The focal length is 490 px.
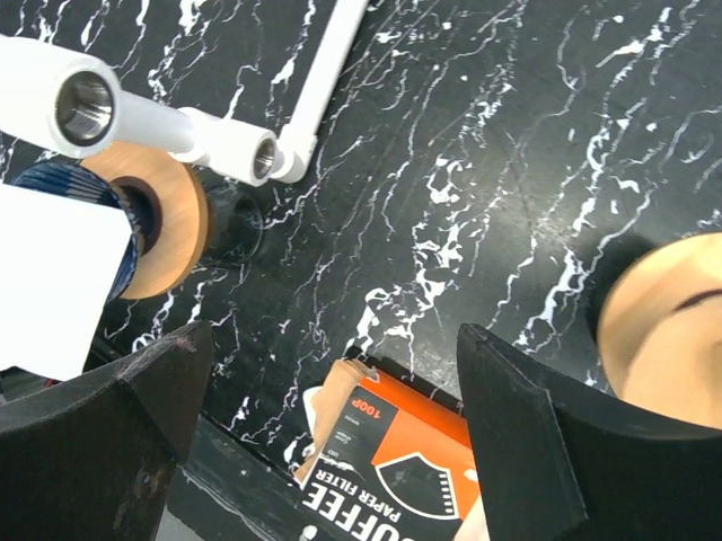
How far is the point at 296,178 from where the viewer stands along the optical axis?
0.448 metres

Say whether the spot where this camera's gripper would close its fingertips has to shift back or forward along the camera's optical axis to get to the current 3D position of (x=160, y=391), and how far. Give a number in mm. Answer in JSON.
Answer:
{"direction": "back", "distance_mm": 39}

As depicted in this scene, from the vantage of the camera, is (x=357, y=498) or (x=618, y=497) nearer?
(x=618, y=497)

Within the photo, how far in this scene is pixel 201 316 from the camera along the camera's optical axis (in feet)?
1.671

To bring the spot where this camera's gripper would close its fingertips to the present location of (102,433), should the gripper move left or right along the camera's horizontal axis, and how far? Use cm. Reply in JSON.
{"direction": "left", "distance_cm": 3.6}

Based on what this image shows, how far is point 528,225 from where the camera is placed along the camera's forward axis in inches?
16.52

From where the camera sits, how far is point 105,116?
0.189m

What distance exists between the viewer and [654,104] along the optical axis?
0.389 metres

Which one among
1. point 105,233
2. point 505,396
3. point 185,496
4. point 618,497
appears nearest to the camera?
point 618,497

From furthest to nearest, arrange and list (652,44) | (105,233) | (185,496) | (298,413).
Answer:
(185,496), (298,413), (652,44), (105,233)

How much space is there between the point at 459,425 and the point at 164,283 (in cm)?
26.8

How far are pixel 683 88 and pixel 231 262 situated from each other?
421 millimetres

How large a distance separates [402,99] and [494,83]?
8.1 cm

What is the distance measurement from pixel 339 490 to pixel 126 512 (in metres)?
0.360

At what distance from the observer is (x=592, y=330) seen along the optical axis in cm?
41.0

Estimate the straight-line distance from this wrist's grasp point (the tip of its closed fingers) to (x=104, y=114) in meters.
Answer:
0.127

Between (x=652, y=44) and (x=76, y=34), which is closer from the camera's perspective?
(x=652, y=44)

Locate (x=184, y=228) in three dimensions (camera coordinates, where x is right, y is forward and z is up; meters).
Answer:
(-0.125, 0.345, 0.030)

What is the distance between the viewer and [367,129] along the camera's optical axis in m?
0.451

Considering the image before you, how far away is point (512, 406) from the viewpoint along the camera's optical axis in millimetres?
98

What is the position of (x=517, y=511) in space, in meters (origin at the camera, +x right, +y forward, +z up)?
(0.031, 0.096, -0.048)

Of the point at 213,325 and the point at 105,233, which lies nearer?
the point at 105,233

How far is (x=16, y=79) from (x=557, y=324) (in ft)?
1.303

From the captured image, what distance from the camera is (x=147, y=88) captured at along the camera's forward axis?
1.674 ft

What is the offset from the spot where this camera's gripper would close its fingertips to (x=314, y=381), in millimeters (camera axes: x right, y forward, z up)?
(-37, 331, -90)

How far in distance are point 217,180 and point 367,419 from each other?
0.278m

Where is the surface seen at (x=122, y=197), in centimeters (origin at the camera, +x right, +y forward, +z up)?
(-15.4, 31.4, 4.7)
